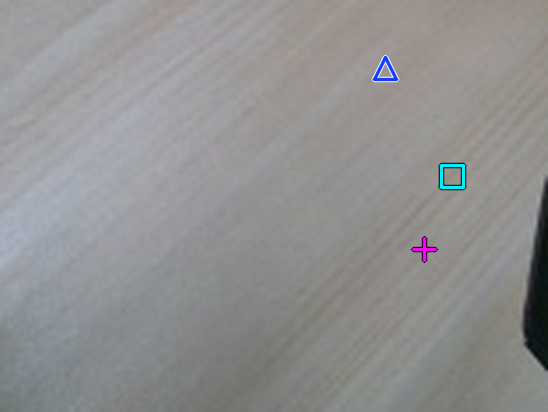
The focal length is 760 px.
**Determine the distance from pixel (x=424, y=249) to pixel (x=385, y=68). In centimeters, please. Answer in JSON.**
{"estimate_cm": 3.9}

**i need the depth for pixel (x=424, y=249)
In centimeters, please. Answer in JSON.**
{"estimate_cm": 14.7}

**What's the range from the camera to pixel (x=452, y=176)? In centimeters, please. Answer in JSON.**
{"estimate_cm": 15.5}

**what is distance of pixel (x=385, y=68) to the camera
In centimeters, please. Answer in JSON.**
{"estimate_cm": 15.9}

